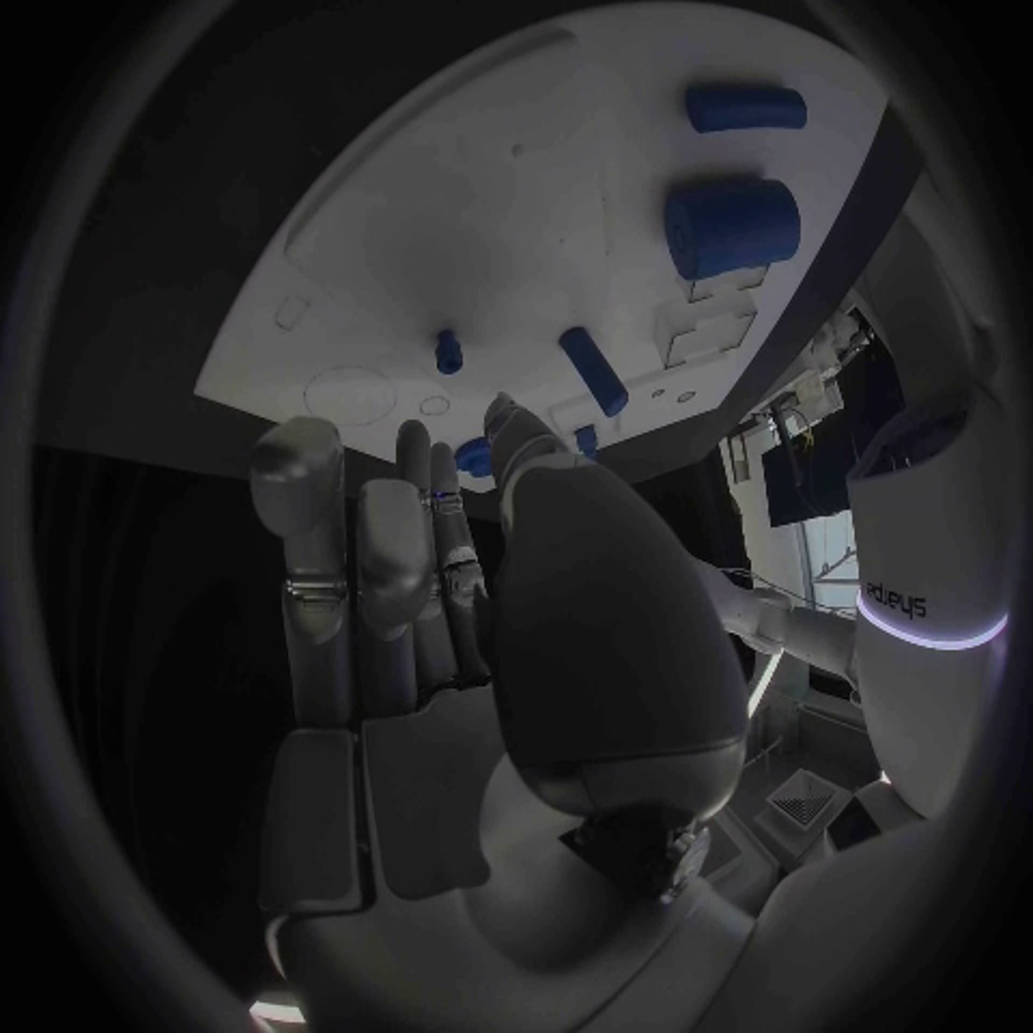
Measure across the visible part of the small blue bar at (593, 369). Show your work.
Real span ≈ 4.8 cm
Endpoints: (569, 332), (620, 409)
Apparent span = sqrt((620 - 569)^2 + (409 - 332)^2) = 92 px
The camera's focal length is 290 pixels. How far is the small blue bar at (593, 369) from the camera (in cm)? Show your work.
Depth = focal length * real span / apparent span = 290 * 4.8 / 92 = 15.1 cm
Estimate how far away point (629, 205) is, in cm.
9.8
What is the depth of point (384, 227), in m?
0.077
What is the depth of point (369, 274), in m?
0.092
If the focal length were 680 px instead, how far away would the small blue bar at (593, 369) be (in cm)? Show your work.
Depth = focal length * real span / apparent span = 680 * 4.8 / 92 = 35.5 cm
